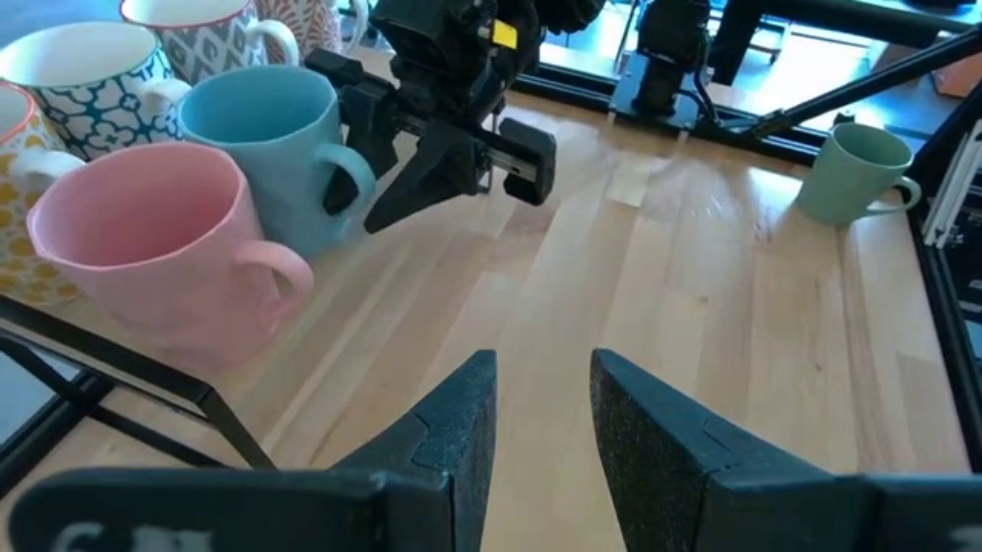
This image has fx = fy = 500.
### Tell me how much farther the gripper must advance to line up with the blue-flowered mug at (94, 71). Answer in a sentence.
Along where the gripper points, the separation between its tips and the blue-flowered mug at (94, 71) is 8.2 inches.

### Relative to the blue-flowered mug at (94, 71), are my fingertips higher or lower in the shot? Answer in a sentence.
The fingertips are lower in the shot.

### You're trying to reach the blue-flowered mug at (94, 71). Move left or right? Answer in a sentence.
Relative to the end effector, the blue-flowered mug at (94, 71) falls on the left.

